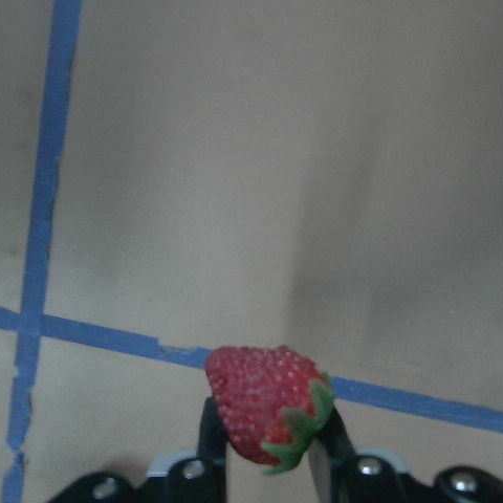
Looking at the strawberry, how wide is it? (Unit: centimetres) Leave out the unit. 2.9
